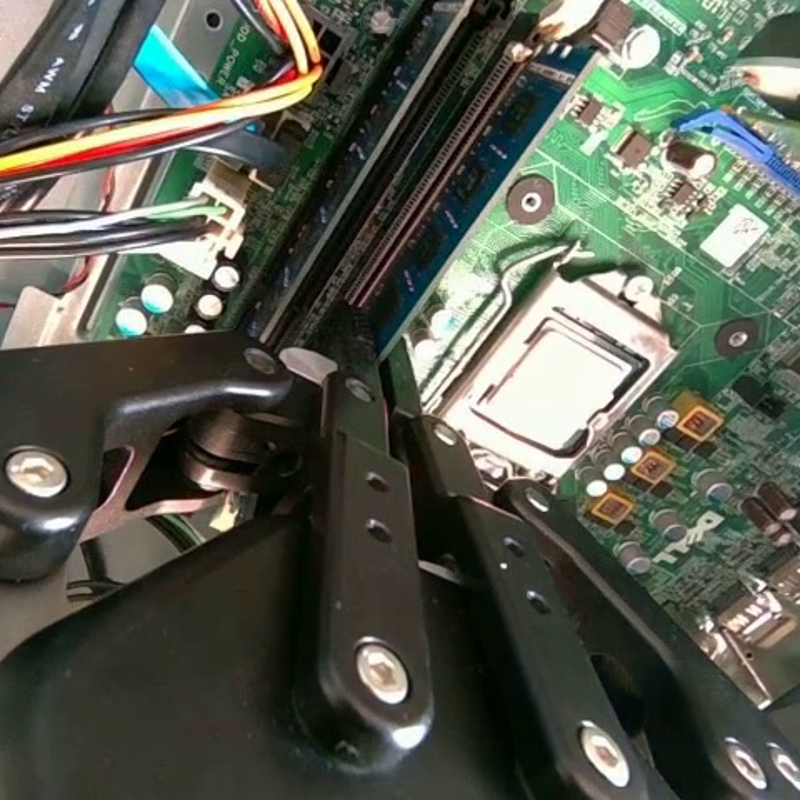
For the processor socket at (577, 354), the width is 0.05 m.
